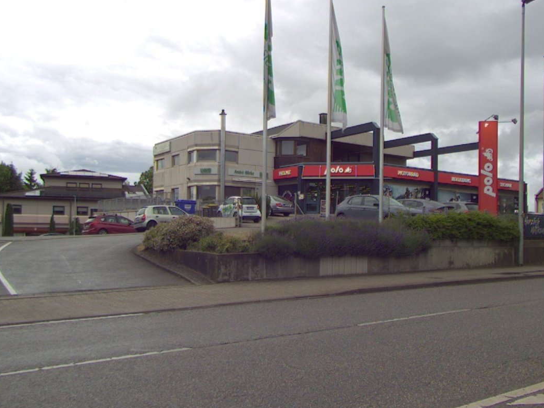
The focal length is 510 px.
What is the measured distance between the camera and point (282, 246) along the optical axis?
13992 millimetres

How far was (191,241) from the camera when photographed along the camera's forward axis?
592 inches

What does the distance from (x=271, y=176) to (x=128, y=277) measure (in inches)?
1270

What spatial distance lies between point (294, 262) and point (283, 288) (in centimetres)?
251

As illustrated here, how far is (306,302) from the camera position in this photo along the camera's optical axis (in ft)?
33.3

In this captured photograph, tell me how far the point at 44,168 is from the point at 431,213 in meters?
67.7

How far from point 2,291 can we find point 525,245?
64.9 feet

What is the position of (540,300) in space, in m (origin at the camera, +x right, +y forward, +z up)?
(5.29, 10.46, -1.84)

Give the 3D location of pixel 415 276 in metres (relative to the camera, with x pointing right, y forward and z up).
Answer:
(4.02, 14.64, -1.97)

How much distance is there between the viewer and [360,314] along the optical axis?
28.4ft

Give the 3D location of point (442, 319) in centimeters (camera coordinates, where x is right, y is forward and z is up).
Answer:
(268, 825, -176)

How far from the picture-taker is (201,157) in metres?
41.1

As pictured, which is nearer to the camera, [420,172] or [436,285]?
[436,285]

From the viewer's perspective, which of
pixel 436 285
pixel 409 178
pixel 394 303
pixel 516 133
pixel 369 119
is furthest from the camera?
pixel 409 178

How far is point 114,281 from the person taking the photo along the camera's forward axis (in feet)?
39.1

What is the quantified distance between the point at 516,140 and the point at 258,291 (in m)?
14.7

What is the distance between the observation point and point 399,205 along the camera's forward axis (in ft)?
61.4

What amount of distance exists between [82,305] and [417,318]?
233 inches

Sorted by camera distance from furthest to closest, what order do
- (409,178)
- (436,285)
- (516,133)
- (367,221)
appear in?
(409,178) > (516,133) > (367,221) > (436,285)

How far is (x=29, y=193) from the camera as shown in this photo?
65829 millimetres

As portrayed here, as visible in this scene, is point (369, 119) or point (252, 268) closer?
point (252, 268)

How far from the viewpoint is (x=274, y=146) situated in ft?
146
